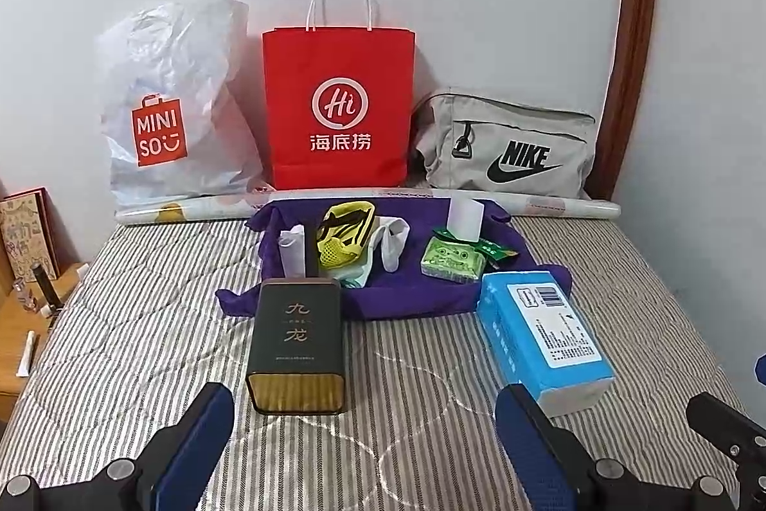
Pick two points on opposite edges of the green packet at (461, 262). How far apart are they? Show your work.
Actual size ≈ 7.7 cm
Endpoints: (424, 254), (484, 268)
Size in pixels = √((484 - 424)² + (268 - 254)²) = 62 px
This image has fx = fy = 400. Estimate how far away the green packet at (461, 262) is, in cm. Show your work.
Depth = focal length · actual size / size in pixels = 400 · 7.7 / 62 = 49.7 cm
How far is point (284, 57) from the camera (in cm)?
50.2
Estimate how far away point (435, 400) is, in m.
0.35
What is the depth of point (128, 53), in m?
0.43
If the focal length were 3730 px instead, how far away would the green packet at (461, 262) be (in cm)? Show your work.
Depth = focal length · actual size / size in pixels = 3730 · 7.7 / 62 = 463.2 cm
